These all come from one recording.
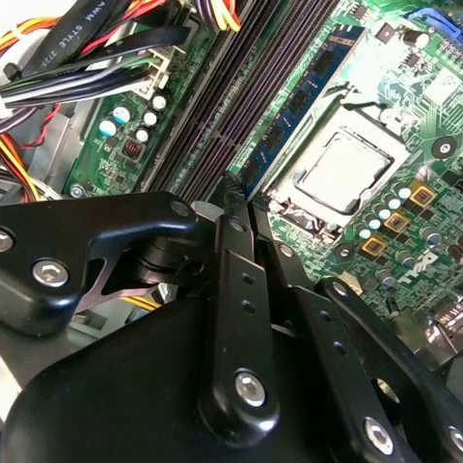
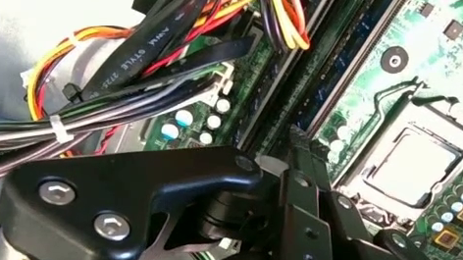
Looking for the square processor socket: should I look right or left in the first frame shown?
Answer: right
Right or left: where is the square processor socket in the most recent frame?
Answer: right
